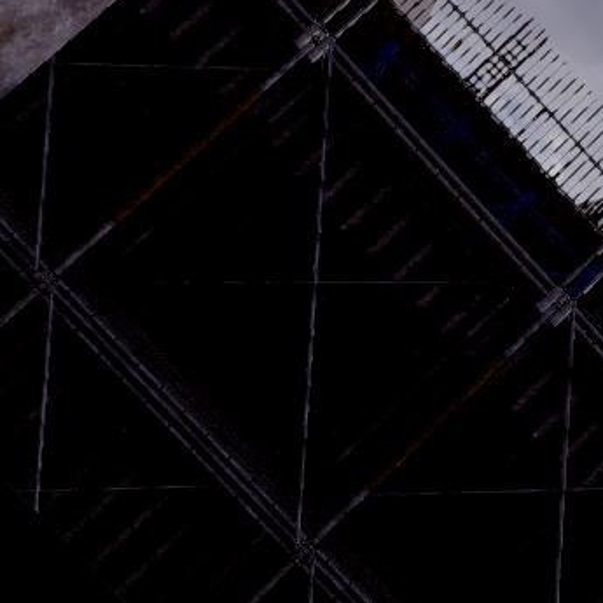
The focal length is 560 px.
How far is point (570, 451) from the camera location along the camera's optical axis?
789 cm

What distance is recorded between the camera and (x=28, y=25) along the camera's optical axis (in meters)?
2.14

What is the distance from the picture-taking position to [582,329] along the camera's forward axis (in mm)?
6134

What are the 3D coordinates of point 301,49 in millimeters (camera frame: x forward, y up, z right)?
(5902, 2761, 23)

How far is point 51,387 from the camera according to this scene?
7973 mm

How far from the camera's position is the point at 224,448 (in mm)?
6544

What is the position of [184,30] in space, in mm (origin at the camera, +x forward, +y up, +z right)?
(7471, 3708, -1566)

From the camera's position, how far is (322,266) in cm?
784

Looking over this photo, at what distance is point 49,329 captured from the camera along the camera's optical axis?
6169 mm

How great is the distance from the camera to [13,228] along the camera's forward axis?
637cm

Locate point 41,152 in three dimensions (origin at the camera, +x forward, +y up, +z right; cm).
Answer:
(765, 201, -343)

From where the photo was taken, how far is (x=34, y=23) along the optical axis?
7.05 ft
